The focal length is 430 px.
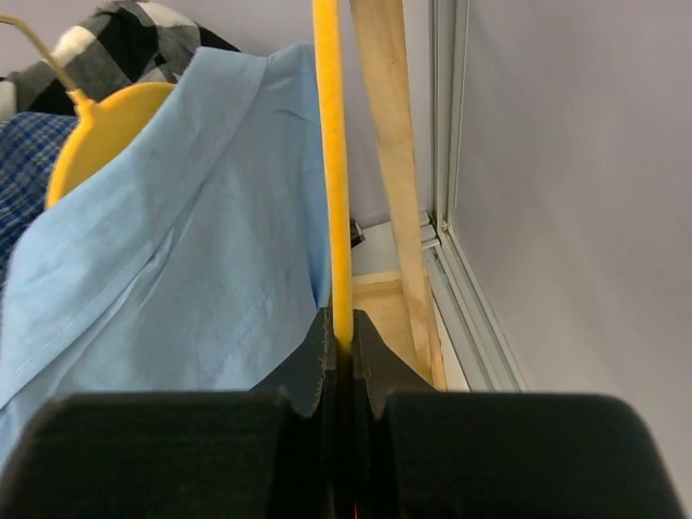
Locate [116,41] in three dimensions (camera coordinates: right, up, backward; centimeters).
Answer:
(-16.5, 15.7, -29.5)

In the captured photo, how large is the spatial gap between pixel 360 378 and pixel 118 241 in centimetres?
13.2

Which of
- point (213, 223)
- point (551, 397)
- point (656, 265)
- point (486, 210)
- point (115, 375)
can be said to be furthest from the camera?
point (486, 210)

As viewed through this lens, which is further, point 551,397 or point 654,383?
point 654,383

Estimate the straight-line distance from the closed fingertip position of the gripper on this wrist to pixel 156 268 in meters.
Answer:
0.10

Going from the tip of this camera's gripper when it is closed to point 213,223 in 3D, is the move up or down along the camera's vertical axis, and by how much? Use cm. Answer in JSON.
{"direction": "up", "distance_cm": 4.2}

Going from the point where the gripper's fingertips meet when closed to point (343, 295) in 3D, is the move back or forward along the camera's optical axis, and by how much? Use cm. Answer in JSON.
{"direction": "back", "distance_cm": 3.9}

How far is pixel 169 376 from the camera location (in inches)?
8.85

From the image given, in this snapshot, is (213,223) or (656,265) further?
(656,265)

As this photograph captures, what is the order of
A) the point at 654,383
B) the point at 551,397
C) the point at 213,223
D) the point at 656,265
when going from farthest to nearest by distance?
the point at 654,383 → the point at 656,265 → the point at 213,223 → the point at 551,397

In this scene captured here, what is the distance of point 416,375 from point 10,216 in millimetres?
210

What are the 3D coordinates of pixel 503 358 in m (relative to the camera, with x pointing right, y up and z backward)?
(0.218, -0.134, -0.602)

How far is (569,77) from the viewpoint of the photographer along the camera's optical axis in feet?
0.94

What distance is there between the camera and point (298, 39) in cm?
40.9

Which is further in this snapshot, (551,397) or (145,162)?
(145,162)

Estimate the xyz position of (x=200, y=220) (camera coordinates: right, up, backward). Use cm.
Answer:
(-7.8, 2.3, -22.0)

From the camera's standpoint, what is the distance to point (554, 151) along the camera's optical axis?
335 millimetres

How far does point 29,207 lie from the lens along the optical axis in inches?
7.99

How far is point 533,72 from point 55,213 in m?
0.33

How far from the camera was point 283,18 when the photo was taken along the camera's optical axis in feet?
1.28

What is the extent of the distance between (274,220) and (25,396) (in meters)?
0.17

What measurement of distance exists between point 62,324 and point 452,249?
60.6 centimetres

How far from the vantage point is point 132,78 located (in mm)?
314

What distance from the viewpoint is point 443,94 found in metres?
0.50

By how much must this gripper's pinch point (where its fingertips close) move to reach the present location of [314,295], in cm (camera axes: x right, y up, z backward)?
(-3.5, -1.2, -27.8)

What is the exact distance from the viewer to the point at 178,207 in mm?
199

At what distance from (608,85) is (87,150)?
28.3cm
